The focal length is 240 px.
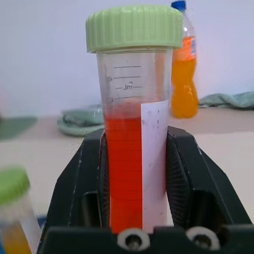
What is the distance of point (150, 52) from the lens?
0.078 metres

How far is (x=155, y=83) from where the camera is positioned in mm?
81

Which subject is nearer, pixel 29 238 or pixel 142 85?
pixel 142 85

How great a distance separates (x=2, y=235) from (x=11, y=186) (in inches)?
1.53

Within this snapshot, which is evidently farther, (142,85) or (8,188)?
(8,188)

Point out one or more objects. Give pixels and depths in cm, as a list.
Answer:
- red tube (130,145): 8.2 cm

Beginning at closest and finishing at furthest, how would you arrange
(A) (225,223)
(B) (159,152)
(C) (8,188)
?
1. (A) (225,223)
2. (B) (159,152)
3. (C) (8,188)

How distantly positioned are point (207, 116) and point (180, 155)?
51.5cm

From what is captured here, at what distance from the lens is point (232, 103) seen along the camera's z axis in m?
0.572

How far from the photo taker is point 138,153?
0.082m

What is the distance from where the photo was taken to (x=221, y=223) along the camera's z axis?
0.215 feet

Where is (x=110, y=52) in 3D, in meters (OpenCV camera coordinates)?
(-0.005, -0.024, 0.078)

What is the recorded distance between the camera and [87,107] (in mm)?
662

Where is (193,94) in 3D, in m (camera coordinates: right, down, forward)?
(0.151, -0.073, 0.558)

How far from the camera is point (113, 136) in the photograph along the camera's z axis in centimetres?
8.4

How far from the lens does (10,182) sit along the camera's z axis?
14.9cm
